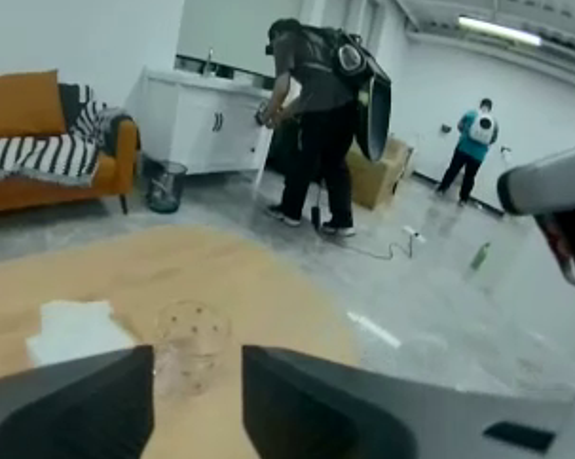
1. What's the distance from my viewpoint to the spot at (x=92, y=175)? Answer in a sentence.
From the lens, the spot at (x=92, y=175) is about 106.5 centimeters away.
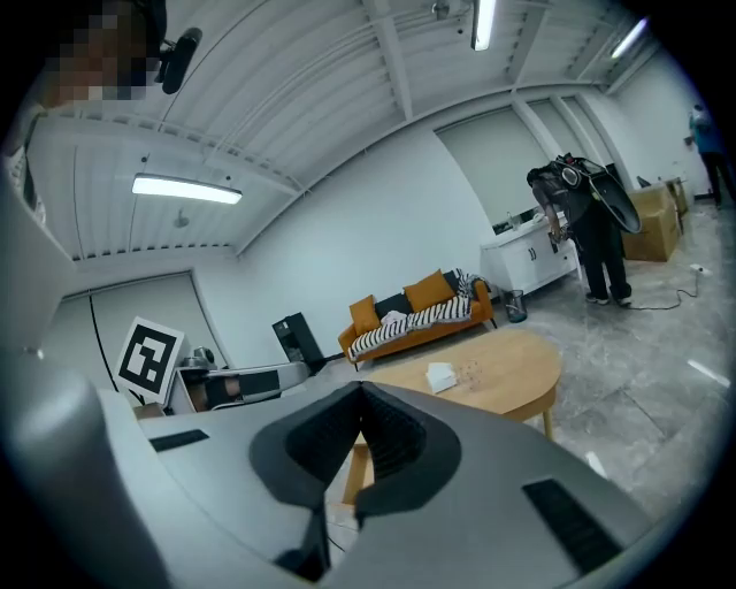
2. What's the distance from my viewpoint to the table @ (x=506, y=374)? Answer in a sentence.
From the lens, the table @ (x=506, y=374) is about 49.3 centimeters away.
